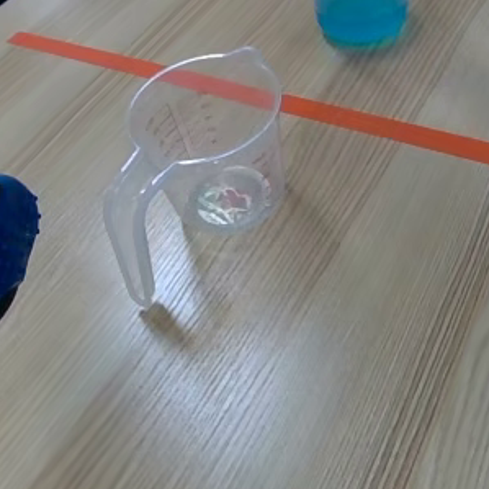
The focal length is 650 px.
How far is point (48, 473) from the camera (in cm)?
32.9
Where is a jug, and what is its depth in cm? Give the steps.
Position in the image: (205, 115)
Edges: (136, 96), (237, 230)
Size in the image = √((237 − 136)² + (230 − 96)²) = 168 px
Real size ≈ 10.5 cm
Depth = focal length × real size ÷ size in the image = 650 × 10.5 ÷ 168 = 40.6 cm
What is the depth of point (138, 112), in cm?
39.2
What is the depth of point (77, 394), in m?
0.36
